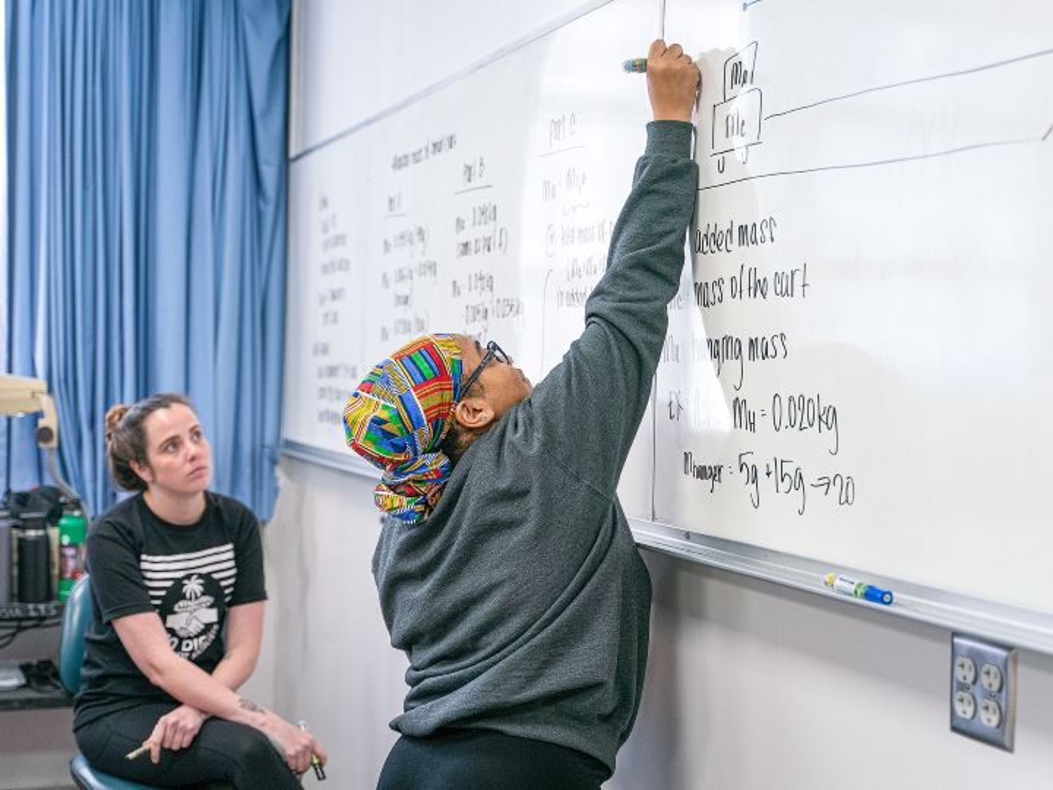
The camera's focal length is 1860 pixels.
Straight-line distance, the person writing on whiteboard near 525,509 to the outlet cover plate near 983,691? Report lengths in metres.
approx. 0.634 metres
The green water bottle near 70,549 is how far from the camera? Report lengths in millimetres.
approx. 4095 millimetres
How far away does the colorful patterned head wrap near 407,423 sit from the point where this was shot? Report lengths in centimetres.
approx. 248.0 centimetres
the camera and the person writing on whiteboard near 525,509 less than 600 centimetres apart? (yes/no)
yes
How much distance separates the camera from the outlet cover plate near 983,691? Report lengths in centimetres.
approx. 218.1 centimetres
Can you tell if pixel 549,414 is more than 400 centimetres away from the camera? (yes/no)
no
